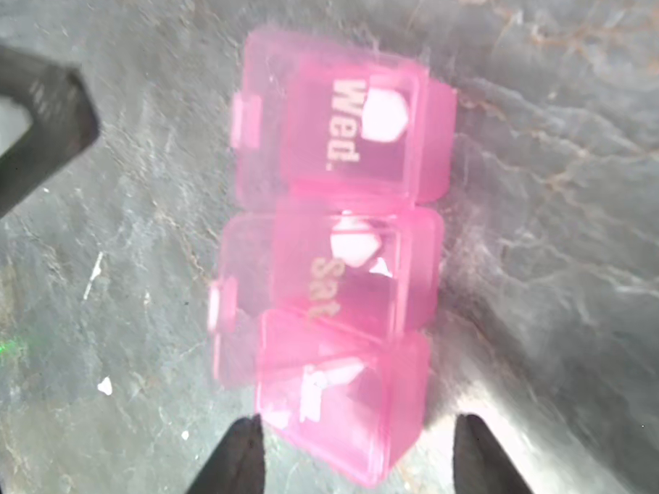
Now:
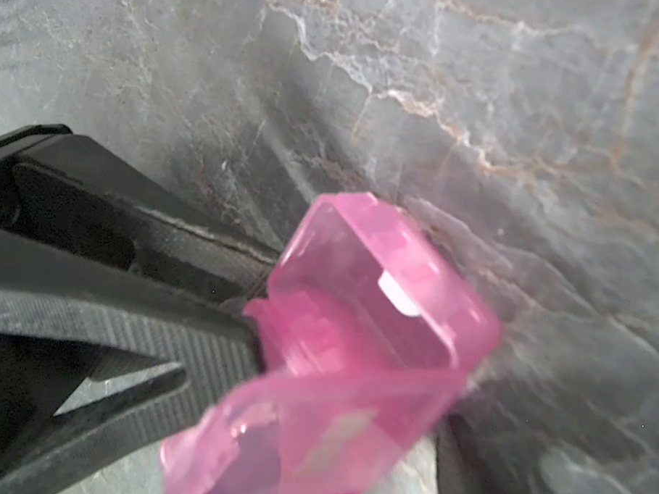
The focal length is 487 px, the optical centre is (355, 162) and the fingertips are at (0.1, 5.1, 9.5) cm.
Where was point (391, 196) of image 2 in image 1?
[446, 80]
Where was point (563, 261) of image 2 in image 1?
[611, 112]
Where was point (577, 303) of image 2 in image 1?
[624, 146]
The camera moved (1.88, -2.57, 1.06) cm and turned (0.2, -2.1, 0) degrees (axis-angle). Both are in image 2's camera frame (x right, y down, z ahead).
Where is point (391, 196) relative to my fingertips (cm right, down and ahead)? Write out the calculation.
Same point in image 1: (446, 80)
Lens distortion: small
Corrected for the turn = (446, 80) rotated by (-0.2, 2.1, 0) degrees = (465, 81)
Parallax in y = 81 - 196 = -115 px
Pixels from centre = 81 - 162 = -81 px
Depth = (focal length · move down - pixels from centre · move ahead) / parallax = (487 · (-2.57) - (-81) · 1.06) / (-115) = (-1251.59 - (-85.86)) / (-115) = -1165.73 / (-115) = 10.1 cm
Right of the camera = (x - centre x) · depth / focal length = (391 - 355) · 10.1 / 487 = 0.7 cm
Down from the camera = (y - centre y) · depth / focal length = (196 - 162) · 10.1 / 487 = 0.7 cm
Offset = (right, down, depth) - fingertips = (0.7, 0.7, 10.1) - (0.1, 5.1, 9.5) = (0.6, -4.4, 0.6) cm
Between the fingers? no
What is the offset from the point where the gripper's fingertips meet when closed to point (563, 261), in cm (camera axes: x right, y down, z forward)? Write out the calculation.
Same point in image 1: (611, 112)
Lens distortion: small
Corrected for the turn = (611, 112) rotated by (-0.2, 2.1, 0) degrees = (634, 113)
Parallax in y = 113 - 261 = -148 px
Pixels from centre = 113 - 162 = -49 px
Depth = (focal length · move down - pixels from centre · move ahead) / parallax = (487 · (-2.57) - (-49) · 1.06) / (-148) = (-1251.59 - (-51.94)) / (-148) = -1199.65 / (-148) = 8.1 cm
Right of the camera ≈ 3.5 cm
Down from the camera ≈ 1.5 cm
Offset = (right, down, depth) - fingertips = (3.5, 1.5, 8.1) - (0.1, 5.1, 9.5) = (3.4, -3.6, -1.4) cm
Between the fingers? no
